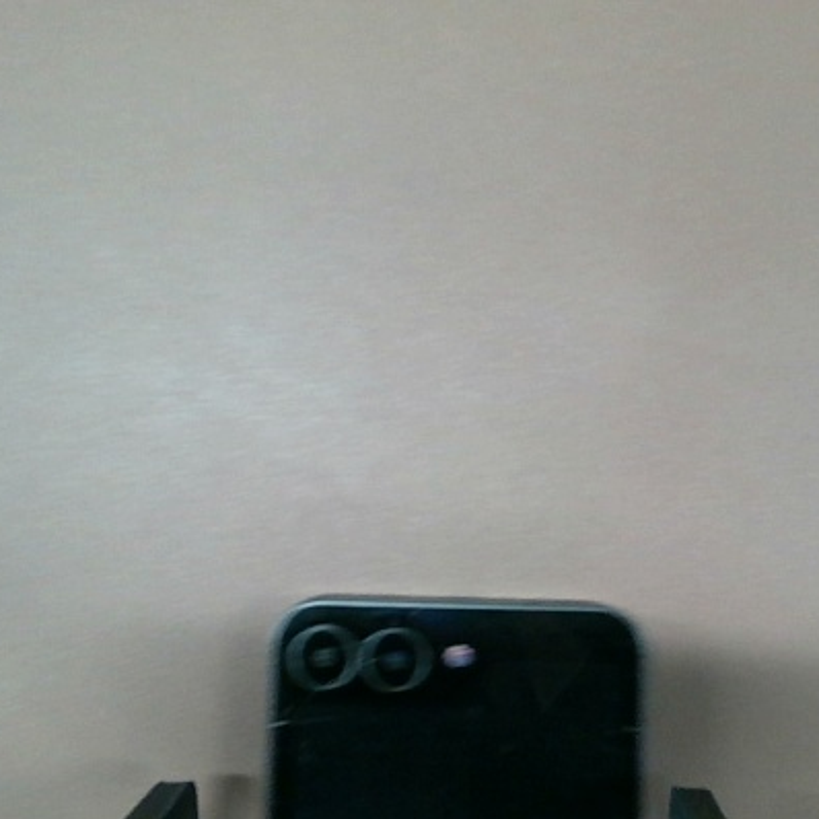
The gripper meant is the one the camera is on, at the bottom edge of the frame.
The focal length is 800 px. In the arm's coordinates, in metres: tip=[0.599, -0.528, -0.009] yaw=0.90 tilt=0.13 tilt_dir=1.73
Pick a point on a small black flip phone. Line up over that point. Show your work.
Small black flip phone: pixel (449, 805)
Going straight down, the gripper lands at: (435, 804)
Error right in the picture ≈ 0.002 m
Error up in the picture ≈ 0.005 m
Picture right, in the arm's axes = (cos(yaw), sin(yaw)) = (cos(0.90), sin(0.90)) = (0.622, 0.783)
Picture up, in the arm's axes = (-sin(yaw), cos(yaw)) = (-0.783, 0.622)
Move = error right × picture right + error up × picture up = 0.002 × (0.622, 0.783) + 0.005 × (-0.783, 0.622) = (-0.003, 0.005) m
Target = tip + move = (0.599, -0.528) + (-0.003, 0.005) = (0.596, -0.523) m
Length of the move = √((-0.003)² + 0.005²) = 0.006 m
Lined up already (within 0.02 m)? 0.006 < 0.02, so yes
